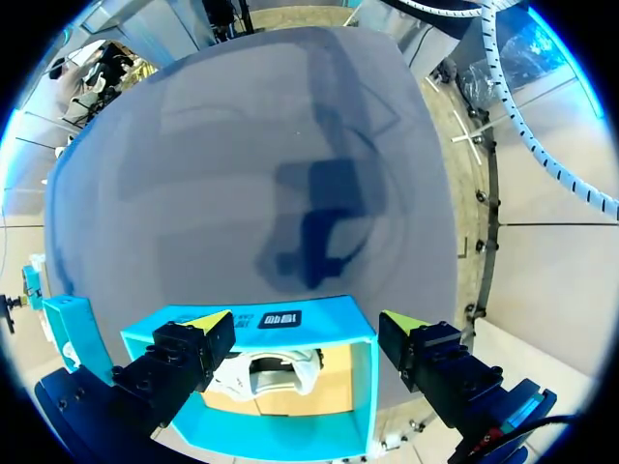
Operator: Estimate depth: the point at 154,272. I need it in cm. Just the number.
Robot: 32.9
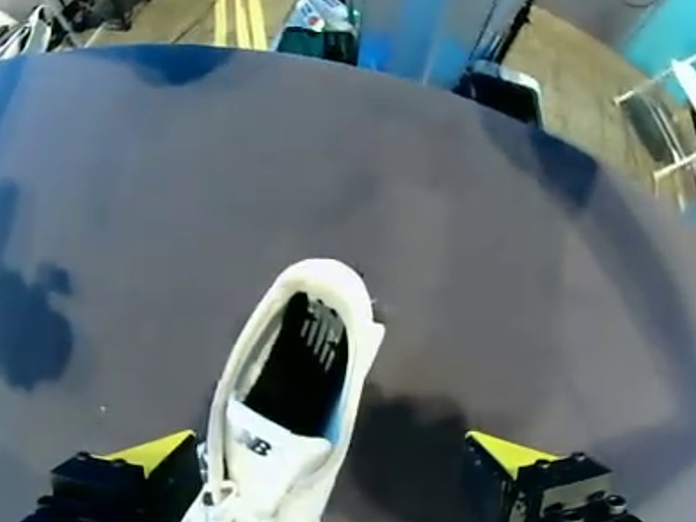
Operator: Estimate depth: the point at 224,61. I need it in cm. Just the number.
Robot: 36.3
